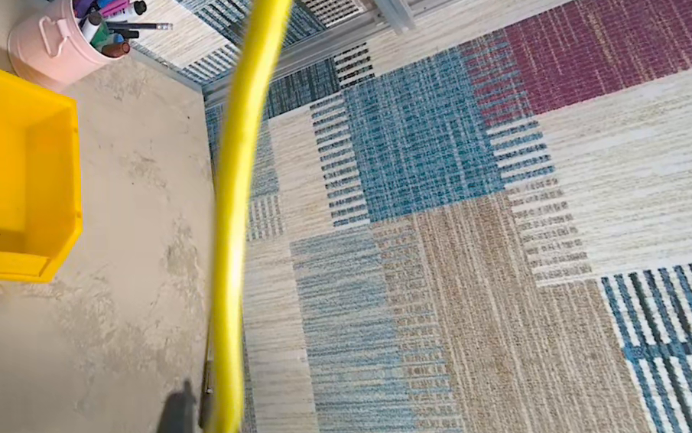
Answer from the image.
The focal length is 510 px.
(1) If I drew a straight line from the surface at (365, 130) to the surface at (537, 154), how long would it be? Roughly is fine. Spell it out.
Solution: twenty-four centimetres
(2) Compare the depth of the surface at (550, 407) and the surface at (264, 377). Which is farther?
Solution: the surface at (264, 377)
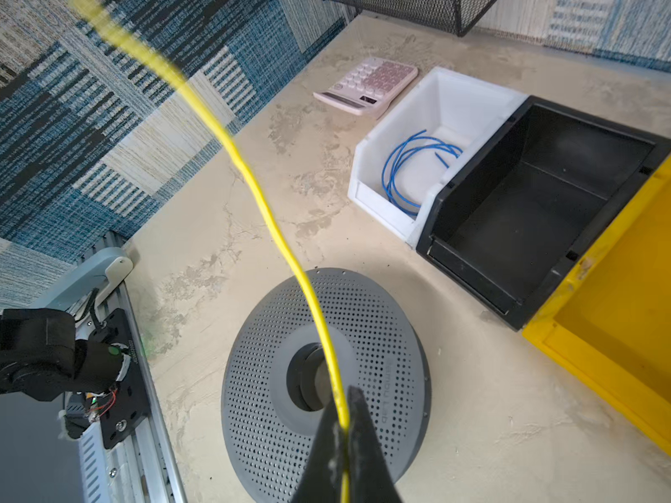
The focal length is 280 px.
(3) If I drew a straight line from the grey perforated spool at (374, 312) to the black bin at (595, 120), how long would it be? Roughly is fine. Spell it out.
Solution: twenty-six centimetres
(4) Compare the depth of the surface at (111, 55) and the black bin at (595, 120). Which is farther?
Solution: the surface at (111, 55)
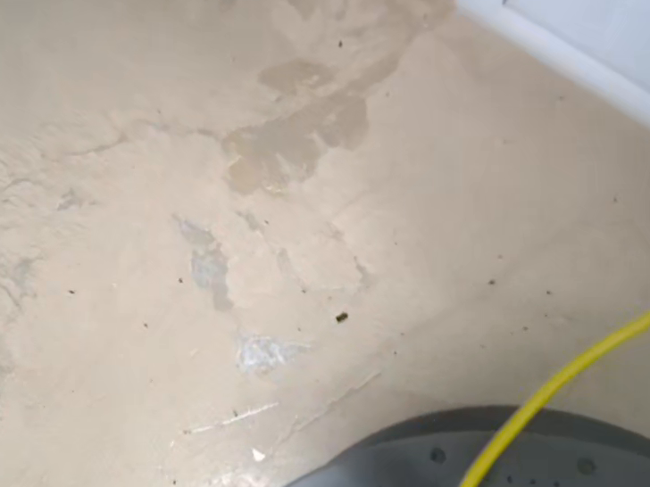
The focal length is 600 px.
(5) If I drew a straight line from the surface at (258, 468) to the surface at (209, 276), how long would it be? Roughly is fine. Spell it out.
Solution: seven centimetres
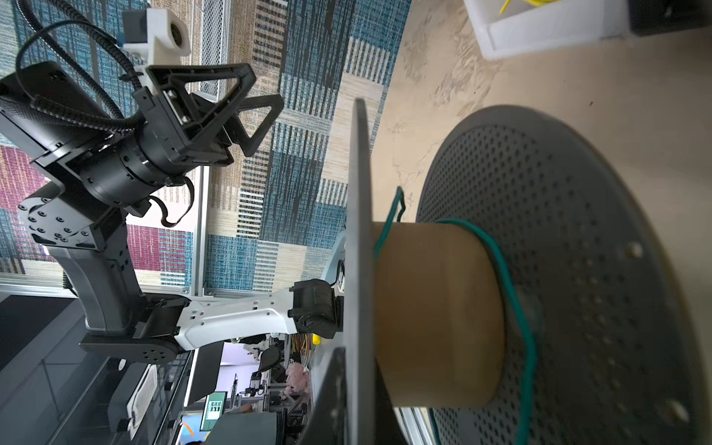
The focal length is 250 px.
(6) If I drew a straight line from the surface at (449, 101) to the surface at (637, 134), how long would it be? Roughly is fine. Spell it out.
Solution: twenty-two centimetres
